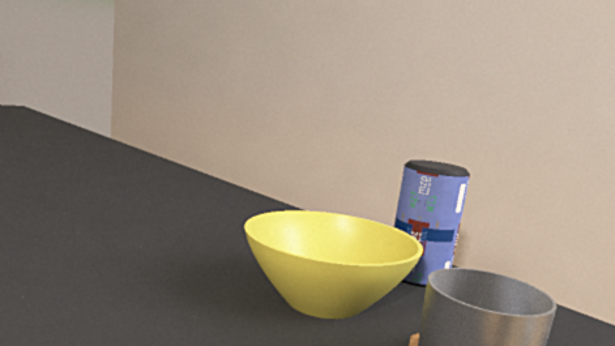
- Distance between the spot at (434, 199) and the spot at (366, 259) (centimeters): 8.9
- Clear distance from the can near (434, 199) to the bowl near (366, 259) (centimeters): 3.2
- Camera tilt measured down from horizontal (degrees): 10
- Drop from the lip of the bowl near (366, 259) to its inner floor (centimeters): 5.7
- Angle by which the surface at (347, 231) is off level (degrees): 63
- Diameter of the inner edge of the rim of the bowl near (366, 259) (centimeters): 14.7
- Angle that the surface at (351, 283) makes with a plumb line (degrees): 29
